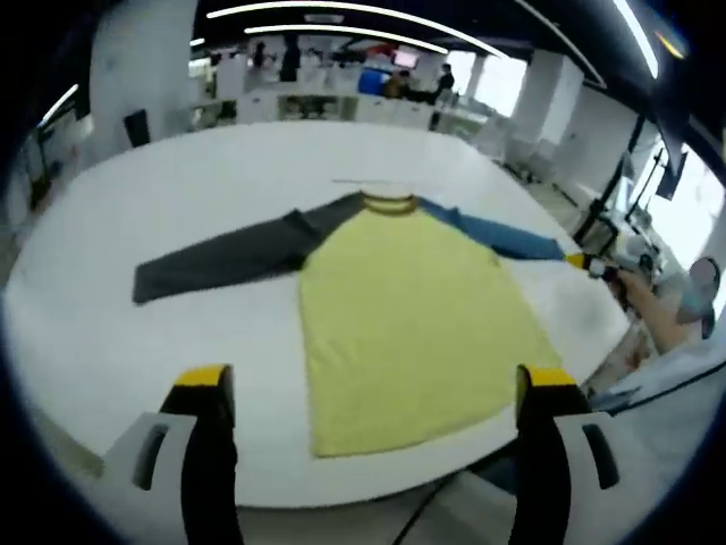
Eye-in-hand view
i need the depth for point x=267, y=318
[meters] 0.273 meters
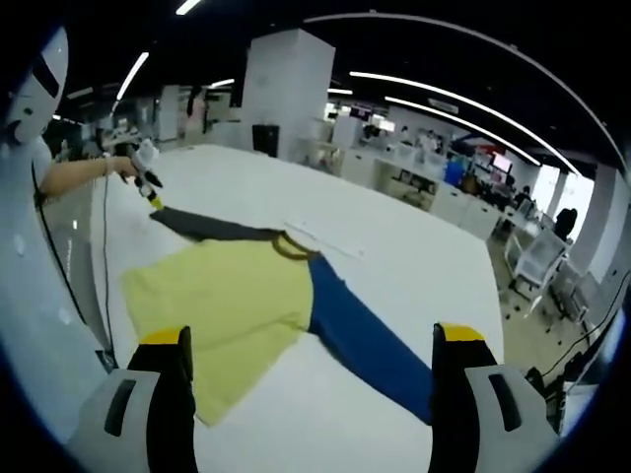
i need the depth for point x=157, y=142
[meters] 4.814 meters
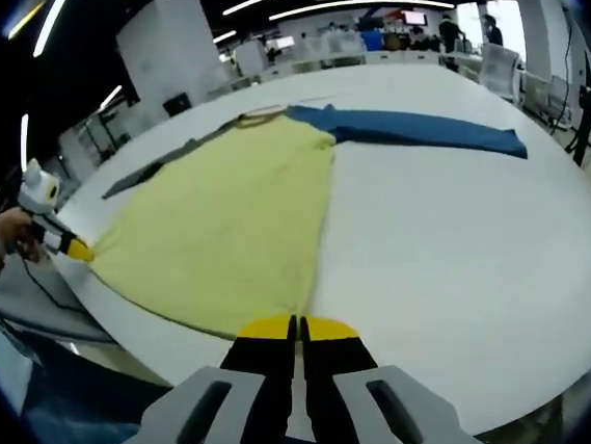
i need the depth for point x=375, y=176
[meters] 0.206 meters
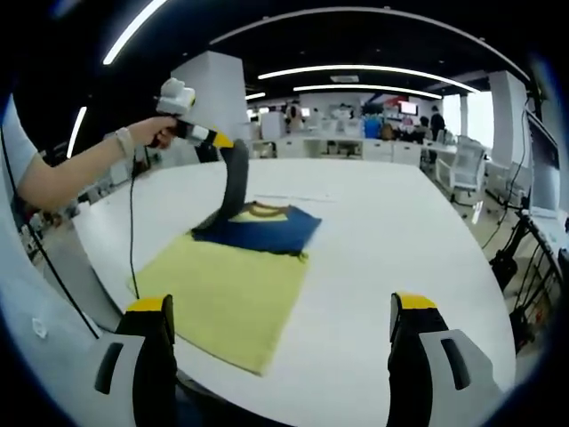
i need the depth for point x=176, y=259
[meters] 0.397 meters
